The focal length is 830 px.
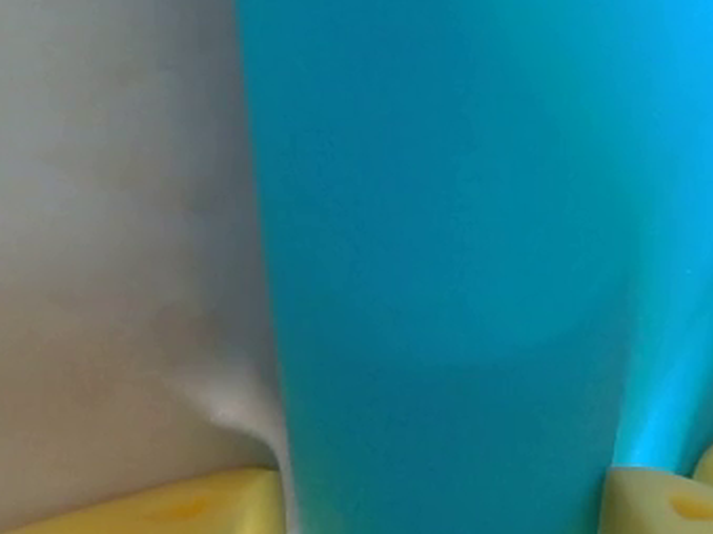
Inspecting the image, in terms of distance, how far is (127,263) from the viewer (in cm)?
7.4

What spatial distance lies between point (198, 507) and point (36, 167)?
0.119ft

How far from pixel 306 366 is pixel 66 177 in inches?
1.24

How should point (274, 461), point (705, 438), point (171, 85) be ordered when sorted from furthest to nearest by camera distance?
point (705, 438) → point (274, 461) → point (171, 85)

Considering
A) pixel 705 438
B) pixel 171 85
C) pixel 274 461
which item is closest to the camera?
pixel 171 85

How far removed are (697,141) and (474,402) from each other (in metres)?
0.041

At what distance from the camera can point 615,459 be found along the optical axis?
0.110 metres

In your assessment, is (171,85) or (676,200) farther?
(676,200)

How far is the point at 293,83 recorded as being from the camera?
7.0 centimetres

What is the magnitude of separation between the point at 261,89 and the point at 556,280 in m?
0.040

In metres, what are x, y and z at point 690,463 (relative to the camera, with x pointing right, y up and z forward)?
(0.051, -0.030, 0.124)

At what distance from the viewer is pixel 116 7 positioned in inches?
2.48

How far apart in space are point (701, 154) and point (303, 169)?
5.2cm

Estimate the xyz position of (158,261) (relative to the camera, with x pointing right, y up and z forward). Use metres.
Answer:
(-0.017, 0.001, 0.075)

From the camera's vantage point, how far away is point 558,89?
3.18 inches

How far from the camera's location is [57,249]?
70 millimetres

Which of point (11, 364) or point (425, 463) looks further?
point (425, 463)

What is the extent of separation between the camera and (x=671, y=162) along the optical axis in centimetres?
9.5

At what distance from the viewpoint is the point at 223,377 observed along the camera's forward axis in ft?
0.278

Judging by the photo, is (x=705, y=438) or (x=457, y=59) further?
(x=705, y=438)

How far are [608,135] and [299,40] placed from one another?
0.037 m

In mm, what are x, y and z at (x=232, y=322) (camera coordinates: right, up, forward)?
(-12, -5, 82)

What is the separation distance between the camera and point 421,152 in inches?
3.02
